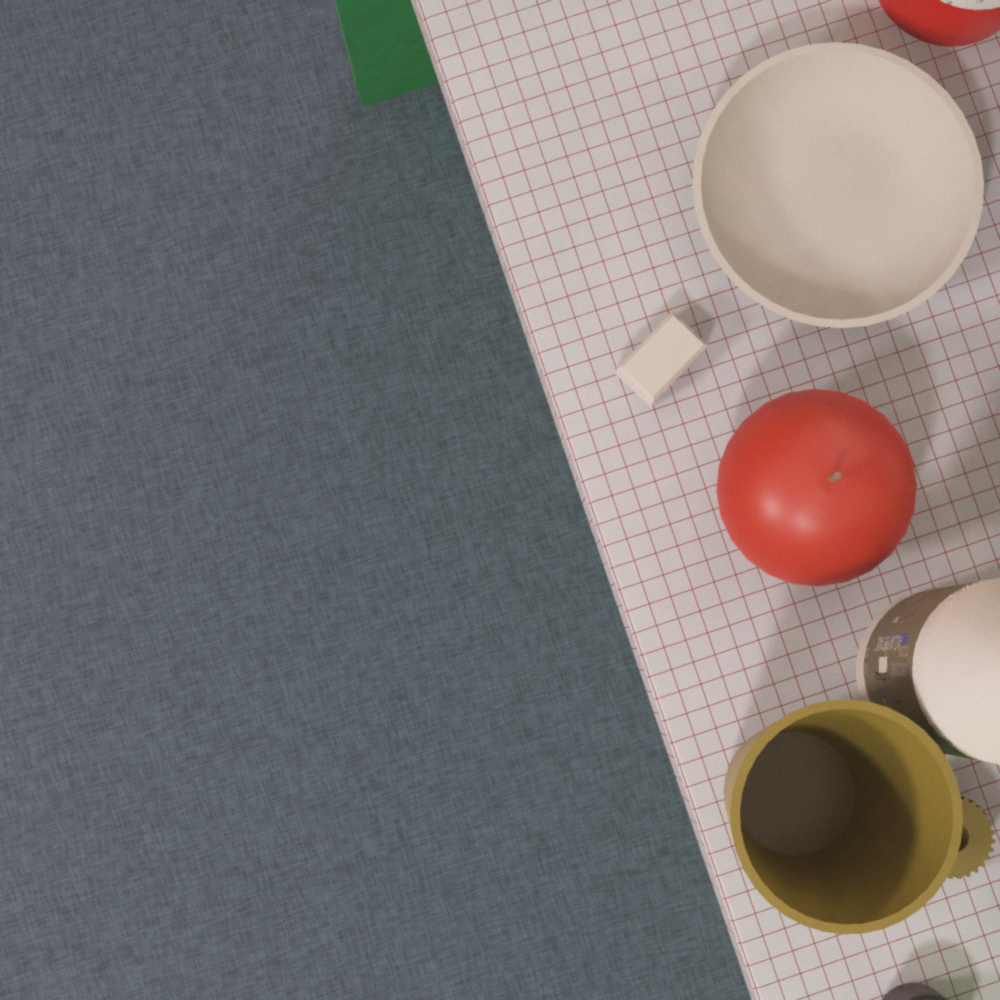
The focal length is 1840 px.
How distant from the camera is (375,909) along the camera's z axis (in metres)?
1.533

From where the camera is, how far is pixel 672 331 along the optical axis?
2.208 ft

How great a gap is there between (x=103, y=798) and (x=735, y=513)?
1.025 metres

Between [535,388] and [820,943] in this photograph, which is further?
[535,388]

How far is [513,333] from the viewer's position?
5.174ft

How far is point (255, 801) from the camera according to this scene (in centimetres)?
154.2

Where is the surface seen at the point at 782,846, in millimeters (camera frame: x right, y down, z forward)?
(102, 126, 668)

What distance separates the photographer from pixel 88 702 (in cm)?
154.9

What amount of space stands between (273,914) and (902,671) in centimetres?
103.0

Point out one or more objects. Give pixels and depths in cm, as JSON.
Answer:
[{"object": "bowl", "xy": [838, 185], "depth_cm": 69.0}, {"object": "cup", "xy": [844, 815], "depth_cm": 66.9}]

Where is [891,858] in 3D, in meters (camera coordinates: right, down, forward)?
(0.129, 0.118, 0.608)

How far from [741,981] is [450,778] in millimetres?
294

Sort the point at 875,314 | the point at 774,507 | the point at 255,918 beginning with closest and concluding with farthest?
the point at 774,507 → the point at 875,314 → the point at 255,918

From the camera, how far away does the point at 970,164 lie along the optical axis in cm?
67.1

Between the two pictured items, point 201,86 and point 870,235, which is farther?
point 201,86

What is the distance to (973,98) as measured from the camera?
697mm

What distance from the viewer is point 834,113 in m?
0.691

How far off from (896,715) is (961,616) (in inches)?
1.45
